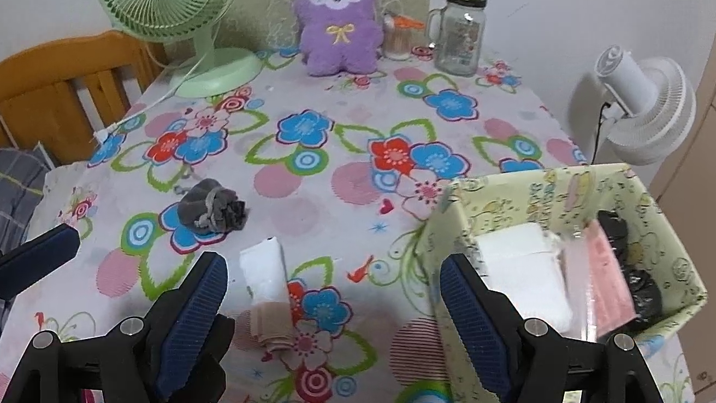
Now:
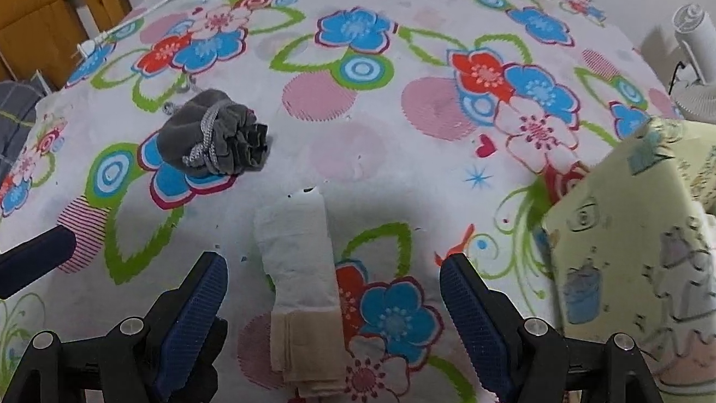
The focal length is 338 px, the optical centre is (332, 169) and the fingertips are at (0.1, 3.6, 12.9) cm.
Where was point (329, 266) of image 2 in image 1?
[284, 282]
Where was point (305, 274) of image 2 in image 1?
[270, 284]
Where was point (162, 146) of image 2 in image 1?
[180, 215]
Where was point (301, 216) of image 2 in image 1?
[267, 252]
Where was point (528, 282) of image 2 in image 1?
[410, 288]
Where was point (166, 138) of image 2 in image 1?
[182, 209]
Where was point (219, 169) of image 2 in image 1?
[217, 229]
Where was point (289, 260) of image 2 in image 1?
[261, 277]
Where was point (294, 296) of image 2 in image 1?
[264, 295]
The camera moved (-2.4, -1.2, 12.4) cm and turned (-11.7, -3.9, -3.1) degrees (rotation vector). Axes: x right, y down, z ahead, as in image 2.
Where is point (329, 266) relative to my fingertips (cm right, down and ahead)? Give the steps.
Match in image 1: (284, 282)
Lens distortion: small
Without the rotation = (284, 282) rotated by (11.7, 3.9, 3.1) degrees = (305, 207)
Disparity in y = 207 - 266 = -59 px
Pixels from centre = 207 - 169 = 38 px
Depth = (focal length * move down - pixels from centre * move ahead) / disparity = (338 * (-1.2) - 38 * 12.4) / (-59) = (-405.6 - 471.2) / (-59) = -876.8 / (-59) = 14.9 cm
Right of the camera = (x - centre x) * depth / focal length = (329 - 332) * 14.9 / 338 = -0.1 cm
Down from the camera = (y - centre y) * depth / focal length = (266 - 169) * 14.9 / 338 = 4.3 cm
From the fingertips = (right, down, depth) - fingertips = (-0.1, 4.3, 14.9) - (0.1, 3.6, 12.9) = (-0.2, 0.7, 2.0) cm
If I closed now, would that point be between the fingertips? no
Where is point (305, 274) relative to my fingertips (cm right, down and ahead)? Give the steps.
Match in image 1: (270, 284)
Lens distortion: too large to triangulate
Depth: about 14.1 cm
Right of the camera = (x - centre x) * depth / focal length = (305 - 332) * 14.1 / 338 = -1.1 cm
Down from the camera = (y - centre y) * depth / focal length = (274 - 169) * 14.1 / 338 = 4.4 cm
From the fingertips = (right, down, depth) - fingertips = (-1.1, 4.4, 14.1) - (0.1, 3.6, 12.9) = (-1.2, 0.8, 1.2) cm
If I closed now, would that point be between the fingertips? maybe
